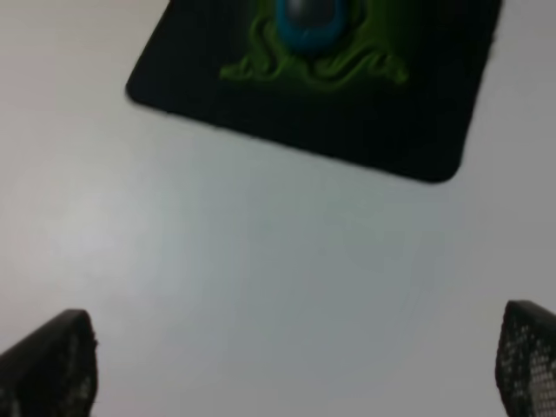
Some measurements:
Relative to the end effector, the mouse falls on the right.
The forward distance from the fingertips along the approach axis to the mouse is 343 millimetres.
